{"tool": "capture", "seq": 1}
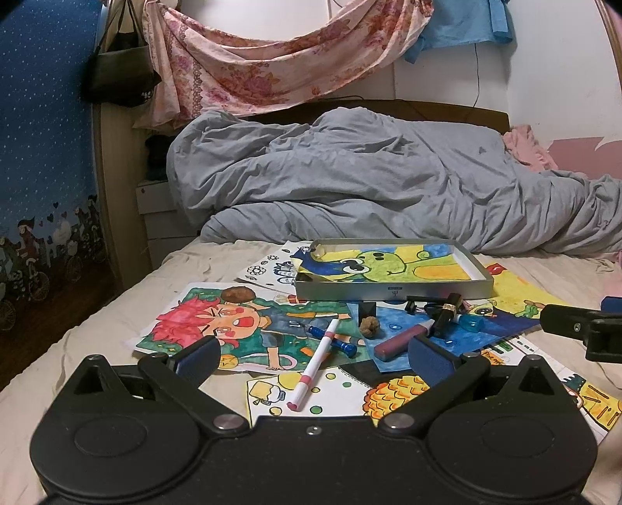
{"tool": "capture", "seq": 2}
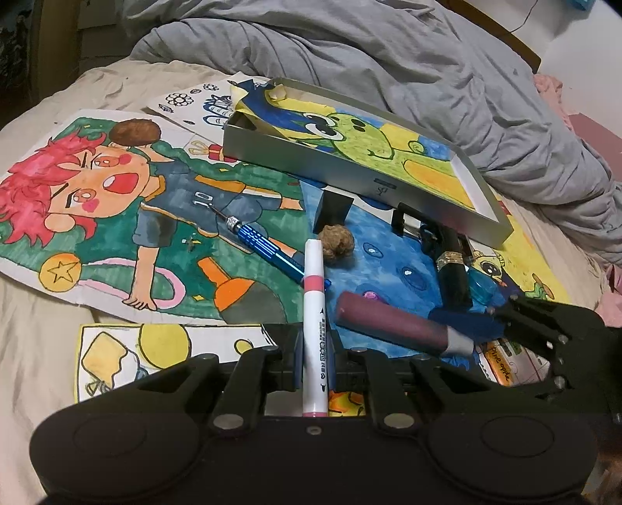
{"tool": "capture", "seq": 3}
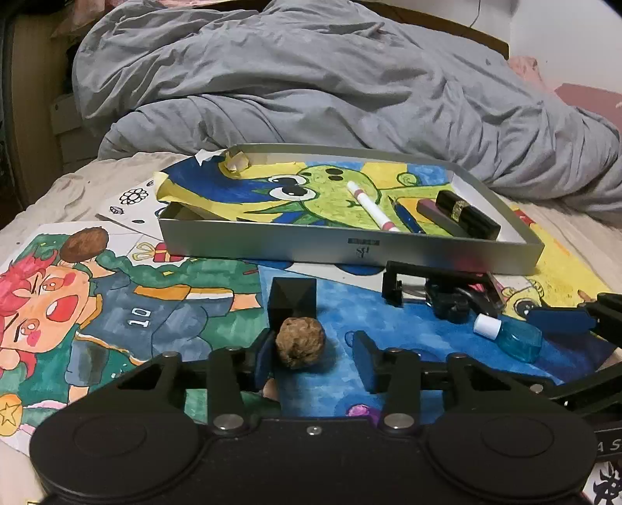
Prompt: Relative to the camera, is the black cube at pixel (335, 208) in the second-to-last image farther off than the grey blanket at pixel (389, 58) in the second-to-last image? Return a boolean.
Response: false

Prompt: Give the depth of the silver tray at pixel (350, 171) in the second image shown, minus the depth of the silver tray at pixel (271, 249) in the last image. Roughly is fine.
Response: 4 cm

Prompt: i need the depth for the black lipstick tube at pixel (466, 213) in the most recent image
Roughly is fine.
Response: around 25 cm

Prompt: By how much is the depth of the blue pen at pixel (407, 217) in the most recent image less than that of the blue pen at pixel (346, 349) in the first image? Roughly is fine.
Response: 6 cm

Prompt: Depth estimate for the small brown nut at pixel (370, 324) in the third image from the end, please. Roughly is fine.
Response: around 38 cm

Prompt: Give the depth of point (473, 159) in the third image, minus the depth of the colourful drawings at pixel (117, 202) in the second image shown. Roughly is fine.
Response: 21 cm

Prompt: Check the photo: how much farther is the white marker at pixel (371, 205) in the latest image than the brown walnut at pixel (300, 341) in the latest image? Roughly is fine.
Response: around 15 cm

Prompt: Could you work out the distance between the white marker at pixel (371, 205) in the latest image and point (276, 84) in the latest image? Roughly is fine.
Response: around 32 cm

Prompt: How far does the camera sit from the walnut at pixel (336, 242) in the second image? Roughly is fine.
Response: around 20 cm

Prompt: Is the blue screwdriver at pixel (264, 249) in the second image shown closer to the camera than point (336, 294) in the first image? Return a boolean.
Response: true

